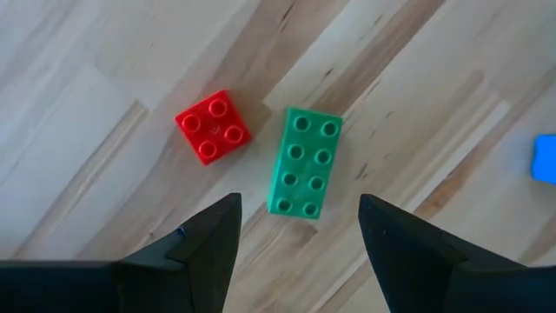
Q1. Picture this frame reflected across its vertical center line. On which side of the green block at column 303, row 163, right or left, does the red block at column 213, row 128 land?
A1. Right

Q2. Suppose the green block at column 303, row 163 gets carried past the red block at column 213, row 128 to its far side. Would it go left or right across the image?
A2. Left

